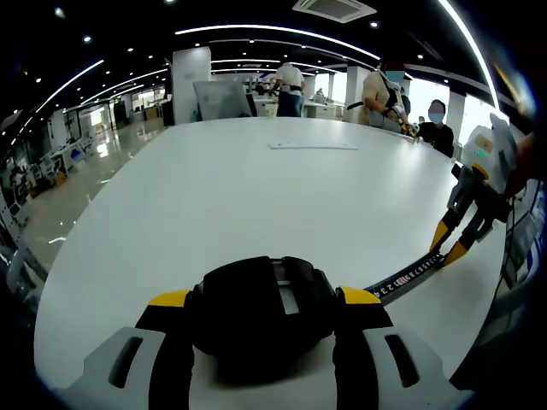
What's the distance from my viewpoint to the black tape measure case? (Unit: cm)
6.4 cm
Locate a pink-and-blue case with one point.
I can't find the pink-and-blue case in this picture.
